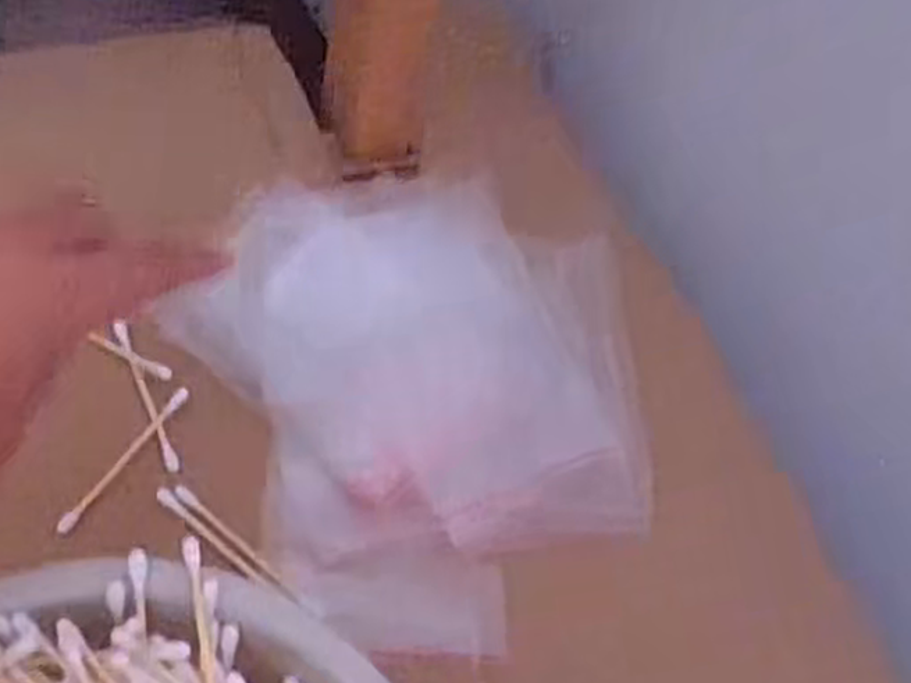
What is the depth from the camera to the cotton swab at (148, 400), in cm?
40.3
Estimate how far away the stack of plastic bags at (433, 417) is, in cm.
40.3
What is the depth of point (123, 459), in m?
0.384
